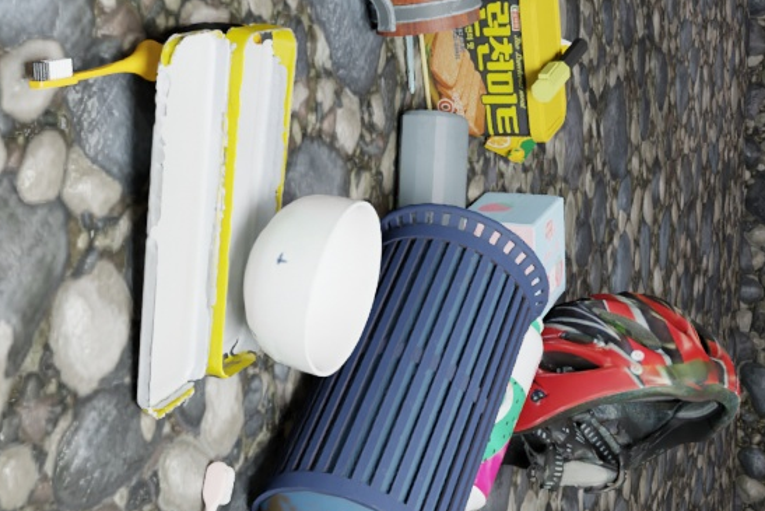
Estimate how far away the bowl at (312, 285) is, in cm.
75.2
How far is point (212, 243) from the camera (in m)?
0.701
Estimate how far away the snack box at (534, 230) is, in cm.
116.0
